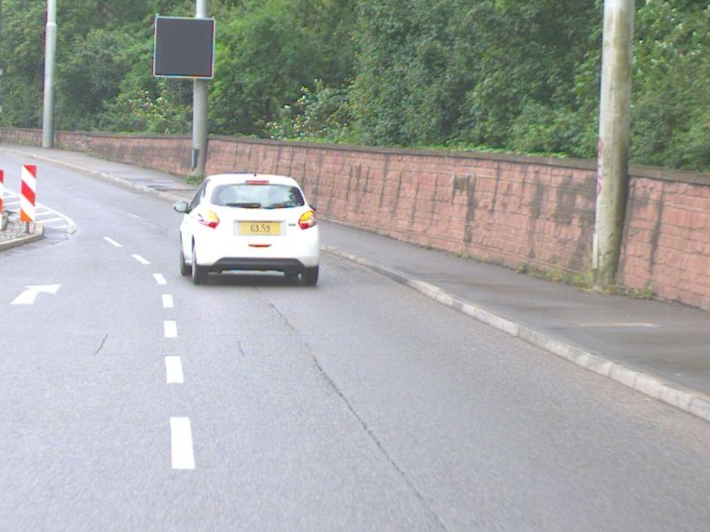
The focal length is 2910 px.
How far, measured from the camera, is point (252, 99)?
78734mm

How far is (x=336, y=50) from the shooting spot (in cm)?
7945

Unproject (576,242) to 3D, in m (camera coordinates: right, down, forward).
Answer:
(3.04, -0.32, 39.85)

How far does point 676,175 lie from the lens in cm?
3439

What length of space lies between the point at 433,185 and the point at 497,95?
1911mm

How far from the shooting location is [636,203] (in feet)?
118

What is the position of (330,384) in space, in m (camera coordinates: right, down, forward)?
(-0.17, 0.83, 20.61)

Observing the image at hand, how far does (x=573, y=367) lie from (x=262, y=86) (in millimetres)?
55850

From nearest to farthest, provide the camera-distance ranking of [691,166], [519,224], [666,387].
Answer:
[666,387], [691,166], [519,224]

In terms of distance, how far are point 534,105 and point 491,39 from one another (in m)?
5.92

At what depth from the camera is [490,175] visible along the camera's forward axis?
153 ft

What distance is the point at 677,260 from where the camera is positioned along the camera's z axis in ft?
111

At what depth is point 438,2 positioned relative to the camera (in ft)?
191

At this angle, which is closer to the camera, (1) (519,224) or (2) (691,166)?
(2) (691,166)

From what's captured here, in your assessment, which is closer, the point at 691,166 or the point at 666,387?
the point at 666,387

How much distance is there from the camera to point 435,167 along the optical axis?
2002 inches

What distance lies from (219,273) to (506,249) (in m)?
7.75

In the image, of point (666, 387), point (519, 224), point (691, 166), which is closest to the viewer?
point (666, 387)

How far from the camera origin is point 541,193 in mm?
42466

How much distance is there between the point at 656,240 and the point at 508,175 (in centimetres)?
1008

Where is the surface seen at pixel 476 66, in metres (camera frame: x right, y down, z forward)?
(2.25, -3.68, 54.04)

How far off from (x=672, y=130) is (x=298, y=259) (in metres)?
5.23
